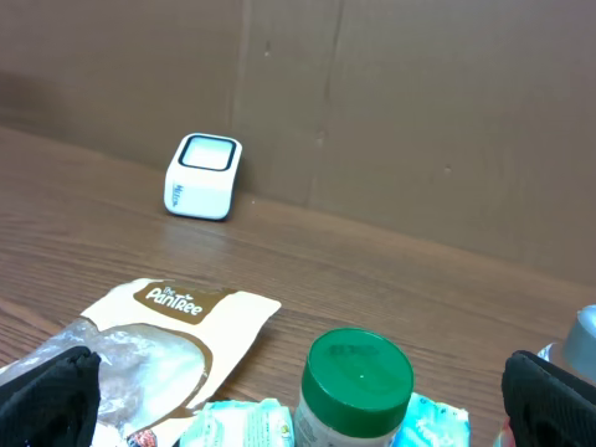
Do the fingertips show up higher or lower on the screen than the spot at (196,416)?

Higher

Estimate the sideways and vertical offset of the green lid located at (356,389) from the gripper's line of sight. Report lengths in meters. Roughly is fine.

0.03 meters right, 0.11 meters down

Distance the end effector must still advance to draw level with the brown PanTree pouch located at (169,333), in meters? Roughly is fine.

0.17 meters

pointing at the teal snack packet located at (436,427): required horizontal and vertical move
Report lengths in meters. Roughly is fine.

0.09 meters right, 0.17 meters down

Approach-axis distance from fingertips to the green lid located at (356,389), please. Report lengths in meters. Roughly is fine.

0.09 meters

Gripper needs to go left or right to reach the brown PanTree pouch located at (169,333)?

Left

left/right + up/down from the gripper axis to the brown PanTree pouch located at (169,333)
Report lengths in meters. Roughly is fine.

0.11 meters left, 0.13 meters down

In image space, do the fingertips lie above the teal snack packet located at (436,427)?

Yes

